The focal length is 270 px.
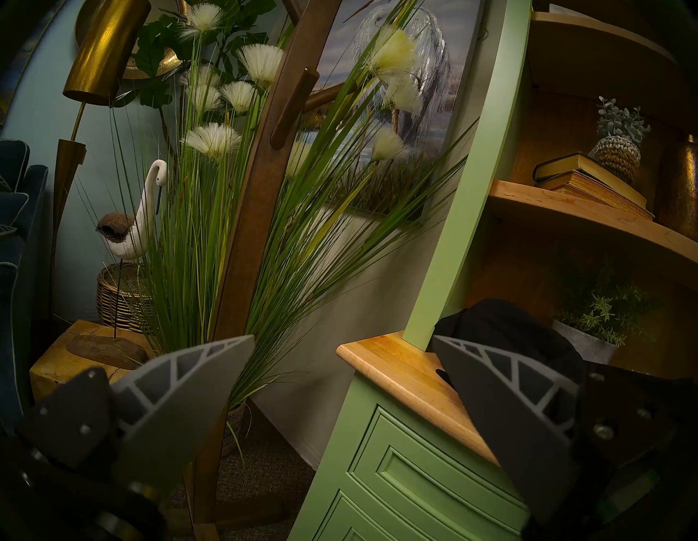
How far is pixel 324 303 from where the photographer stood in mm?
1021

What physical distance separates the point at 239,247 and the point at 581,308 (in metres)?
0.661

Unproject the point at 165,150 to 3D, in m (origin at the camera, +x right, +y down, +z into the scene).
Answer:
(-1.008, -0.663, 1.359)

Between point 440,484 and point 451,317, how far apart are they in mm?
246

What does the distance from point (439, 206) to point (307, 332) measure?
67.9 centimetres

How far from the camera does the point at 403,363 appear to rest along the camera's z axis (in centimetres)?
38.8

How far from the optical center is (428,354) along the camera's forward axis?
45.6 centimetres

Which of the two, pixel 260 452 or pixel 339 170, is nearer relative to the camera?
pixel 339 170

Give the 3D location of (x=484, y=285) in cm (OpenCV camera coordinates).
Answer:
(36.4, 4.5, 67.0)

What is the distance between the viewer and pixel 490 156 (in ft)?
1.361

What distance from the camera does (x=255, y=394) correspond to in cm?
125.4

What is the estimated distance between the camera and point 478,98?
0.705 metres

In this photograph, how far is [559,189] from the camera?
1.301 feet

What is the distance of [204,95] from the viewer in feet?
2.597

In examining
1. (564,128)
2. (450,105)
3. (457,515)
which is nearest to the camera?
(457,515)

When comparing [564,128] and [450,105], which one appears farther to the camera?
[450,105]

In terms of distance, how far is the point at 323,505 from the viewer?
0.406 meters

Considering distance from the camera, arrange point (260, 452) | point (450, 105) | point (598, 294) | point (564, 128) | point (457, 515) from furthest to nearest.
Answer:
point (260, 452) → point (450, 105) → point (564, 128) → point (598, 294) → point (457, 515)

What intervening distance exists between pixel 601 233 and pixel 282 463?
1233mm

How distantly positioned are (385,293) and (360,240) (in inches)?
7.83

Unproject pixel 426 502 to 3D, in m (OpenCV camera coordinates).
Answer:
(0.111, 0.316, 0.307)

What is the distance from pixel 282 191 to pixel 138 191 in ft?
4.189

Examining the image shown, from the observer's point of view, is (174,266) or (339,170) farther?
(339,170)
